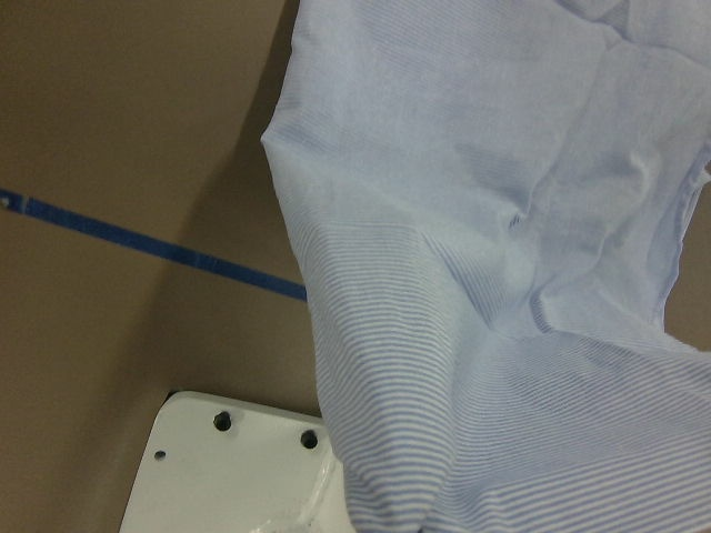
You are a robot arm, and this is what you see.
Question: Taking depth into account, what's the distance between the spot at (273, 329) and the spot at (19, 215)? Tell me briefly.
Answer: Straight line: 6.3 inches.

Question: Does the spot at (437, 63) lie beyond 9 inches of the camera? (Y/N)
Answer: Y

Question: From this vantage point, how far off is the spot at (19, 215)? Tell me briefly.
Answer: About 11.3 inches.

Question: What depth does the camera see the spot at (79, 445) at? Tell me briefly.
Answer: 12.4 inches, roughly.

Question: Calculate the distance from the spot at (437, 63) to the spot at (231, 430). Tell me briefly.
Answer: They're about 10.5 inches apart.

Question: depth of the spot at (231, 430)
Tell me briefly.
Answer: Depth: 13.1 inches.

Question: How far does the spot at (273, 329) lie from the point of view of this shot? Tell me briefly.
Answer: I'd say 13.4 inches.

